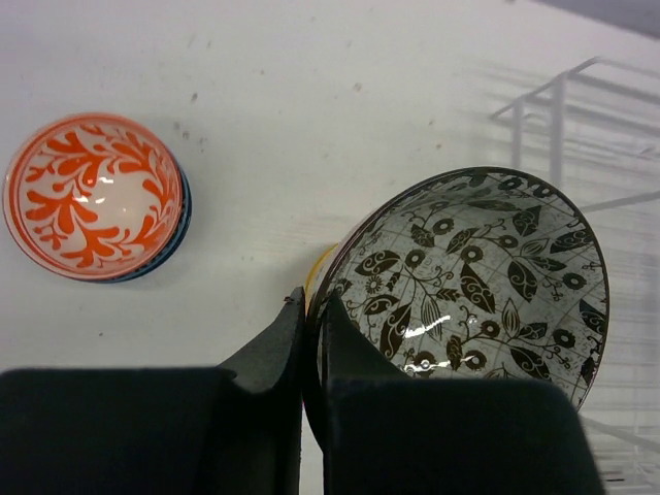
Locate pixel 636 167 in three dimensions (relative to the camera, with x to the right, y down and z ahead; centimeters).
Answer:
(39.6, -11.0, 52.3)

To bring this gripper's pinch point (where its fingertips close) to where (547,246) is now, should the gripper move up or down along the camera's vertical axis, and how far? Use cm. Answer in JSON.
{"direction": "up", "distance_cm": 2.6}

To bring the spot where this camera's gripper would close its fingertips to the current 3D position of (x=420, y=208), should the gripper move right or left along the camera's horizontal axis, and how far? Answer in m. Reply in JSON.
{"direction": "right", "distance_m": 0.042}

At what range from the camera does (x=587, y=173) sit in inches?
19.70

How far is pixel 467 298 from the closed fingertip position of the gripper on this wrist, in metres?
0.07

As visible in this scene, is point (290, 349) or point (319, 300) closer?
point (290, 349)

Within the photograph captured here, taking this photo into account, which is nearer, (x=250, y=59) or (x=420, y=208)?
(x=420, y=208)

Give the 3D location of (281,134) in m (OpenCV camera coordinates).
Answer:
(-0.055, -0.114, 0.396)

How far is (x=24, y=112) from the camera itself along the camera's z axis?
1.101 feet

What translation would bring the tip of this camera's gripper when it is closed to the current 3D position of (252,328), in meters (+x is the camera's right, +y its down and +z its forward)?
(-0.071, 0.048, 0.227)

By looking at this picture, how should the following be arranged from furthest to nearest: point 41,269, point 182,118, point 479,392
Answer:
point 182,118 → point 41,269 → point 479,392

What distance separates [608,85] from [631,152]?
9.3cm

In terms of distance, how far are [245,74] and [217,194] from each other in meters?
0.12

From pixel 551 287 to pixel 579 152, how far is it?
419 millimetres

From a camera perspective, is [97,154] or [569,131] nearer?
[97,154]

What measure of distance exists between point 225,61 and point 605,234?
1.606 ft

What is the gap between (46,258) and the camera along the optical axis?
0.27 metres

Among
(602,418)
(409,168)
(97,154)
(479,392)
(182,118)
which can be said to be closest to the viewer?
(479,392)

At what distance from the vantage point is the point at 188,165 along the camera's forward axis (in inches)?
14.54

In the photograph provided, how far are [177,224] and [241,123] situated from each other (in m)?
0.14

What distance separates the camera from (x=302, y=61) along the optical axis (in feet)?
1.34

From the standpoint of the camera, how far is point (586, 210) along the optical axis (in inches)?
19.52

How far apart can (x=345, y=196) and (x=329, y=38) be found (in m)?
0.17

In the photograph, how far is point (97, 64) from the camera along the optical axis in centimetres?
35.4

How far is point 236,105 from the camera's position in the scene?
386 mm

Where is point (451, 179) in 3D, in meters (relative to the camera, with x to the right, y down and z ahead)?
(0.040, -0.025, 0.140)

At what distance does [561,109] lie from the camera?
496 mm
